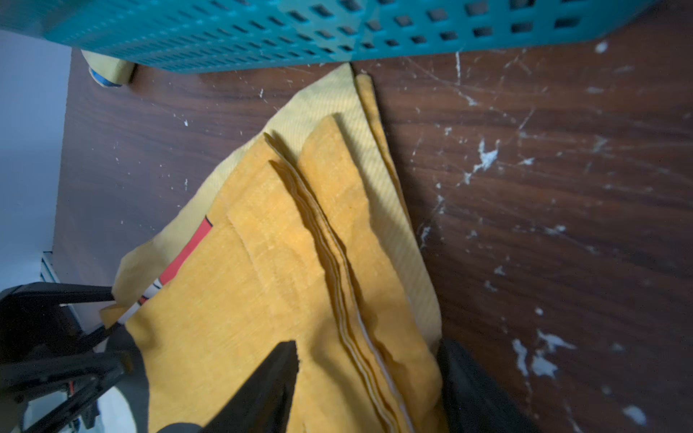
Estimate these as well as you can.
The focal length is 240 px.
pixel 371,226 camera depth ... 0.10 m
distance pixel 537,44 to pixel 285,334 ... 0.15 m
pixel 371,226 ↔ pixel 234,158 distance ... 0.11 m
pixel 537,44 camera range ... 0.09 m
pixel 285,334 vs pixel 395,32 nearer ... pixel 395,32
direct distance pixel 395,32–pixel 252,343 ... 0.16 m
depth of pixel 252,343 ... 0.14 m
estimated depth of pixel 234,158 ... 0.16 m
